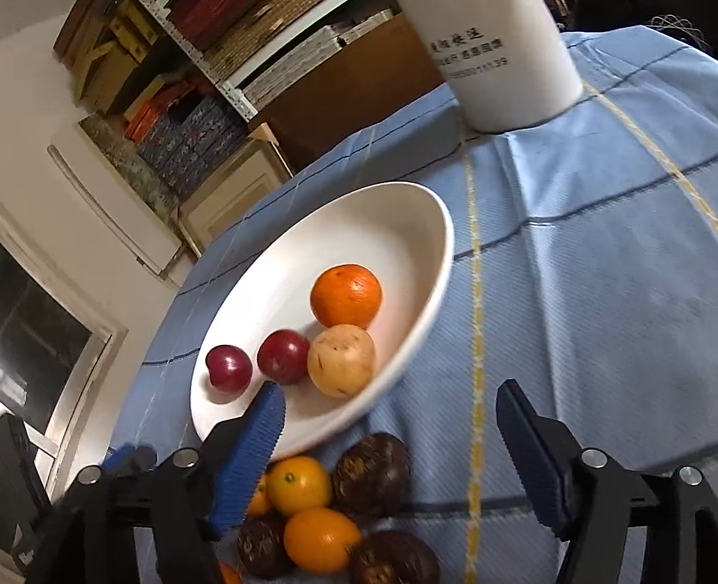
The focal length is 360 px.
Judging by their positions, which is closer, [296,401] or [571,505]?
[571,505]

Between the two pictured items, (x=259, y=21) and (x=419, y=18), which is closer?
(x=419, y=18)

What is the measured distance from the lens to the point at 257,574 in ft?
0.505

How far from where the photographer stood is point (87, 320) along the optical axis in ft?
3.904

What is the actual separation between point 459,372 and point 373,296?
74mm

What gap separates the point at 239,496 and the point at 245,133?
1.477 metres

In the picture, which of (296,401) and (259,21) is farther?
(259,21)

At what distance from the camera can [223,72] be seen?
1.065m

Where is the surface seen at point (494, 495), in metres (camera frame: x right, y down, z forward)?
(0.056, 0.088, 0.130)

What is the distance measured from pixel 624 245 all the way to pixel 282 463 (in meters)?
0.222

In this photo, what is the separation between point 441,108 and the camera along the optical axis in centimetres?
46.2

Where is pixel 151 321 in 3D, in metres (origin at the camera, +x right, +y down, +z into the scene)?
(-0.892, 0.125, 1.368)

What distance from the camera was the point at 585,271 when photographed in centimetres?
17.0

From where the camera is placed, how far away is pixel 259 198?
132.0cm

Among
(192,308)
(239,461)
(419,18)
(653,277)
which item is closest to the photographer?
(239,461)

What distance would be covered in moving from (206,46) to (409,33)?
0.692 metres

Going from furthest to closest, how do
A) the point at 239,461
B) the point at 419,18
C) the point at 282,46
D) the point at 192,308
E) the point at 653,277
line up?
the point at 282,46 > the point at 192,308 > the point at 419,18 > the point at 653,277 > the point at 239,461

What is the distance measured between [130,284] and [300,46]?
114.2cm

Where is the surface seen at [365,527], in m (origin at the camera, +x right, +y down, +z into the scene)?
(0.001, 0.119, 0.156)

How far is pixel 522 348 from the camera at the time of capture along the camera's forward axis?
169mm

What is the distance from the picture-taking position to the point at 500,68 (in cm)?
26.6

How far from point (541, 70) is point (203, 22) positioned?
1129mm

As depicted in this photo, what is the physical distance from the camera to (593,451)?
6.6cm
